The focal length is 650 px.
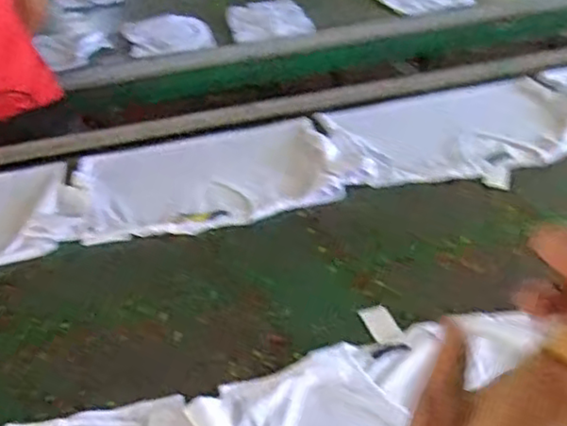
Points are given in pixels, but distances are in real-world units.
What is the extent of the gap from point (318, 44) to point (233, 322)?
127.8 cm

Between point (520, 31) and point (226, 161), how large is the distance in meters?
1.10

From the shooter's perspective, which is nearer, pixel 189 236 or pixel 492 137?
pixel 189 236

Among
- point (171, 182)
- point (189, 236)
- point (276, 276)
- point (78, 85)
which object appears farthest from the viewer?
point (78, 85)

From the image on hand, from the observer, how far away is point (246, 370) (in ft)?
2.75

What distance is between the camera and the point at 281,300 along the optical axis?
94.9 cm

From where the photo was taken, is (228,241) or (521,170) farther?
(521,170)

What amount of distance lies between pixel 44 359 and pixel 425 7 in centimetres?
163.9

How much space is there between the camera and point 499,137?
131.3 centimetres

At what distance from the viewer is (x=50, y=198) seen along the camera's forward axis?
47.81 inches

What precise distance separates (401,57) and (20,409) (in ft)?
5.07

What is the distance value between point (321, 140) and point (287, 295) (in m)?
0.46

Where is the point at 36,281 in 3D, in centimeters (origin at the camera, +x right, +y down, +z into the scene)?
(-39.6, 10.9, 103.2)

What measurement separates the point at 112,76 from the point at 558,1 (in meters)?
1.37

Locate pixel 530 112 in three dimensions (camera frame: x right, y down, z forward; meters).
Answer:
(0.512, -0.207, 1.382)

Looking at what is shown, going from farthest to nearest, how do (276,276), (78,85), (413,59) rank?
(413,59) > (78,85) > (276,276)

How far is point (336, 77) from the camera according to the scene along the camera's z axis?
2036 millimetres

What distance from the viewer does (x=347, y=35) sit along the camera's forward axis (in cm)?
199.4

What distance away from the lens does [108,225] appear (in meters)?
1.15

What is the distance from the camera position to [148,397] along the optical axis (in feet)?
2.68

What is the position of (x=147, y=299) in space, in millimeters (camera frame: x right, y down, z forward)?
(-206, 131, 980)

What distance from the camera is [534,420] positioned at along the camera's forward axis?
0.22 m

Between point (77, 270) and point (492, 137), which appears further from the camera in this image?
point (492, 137)
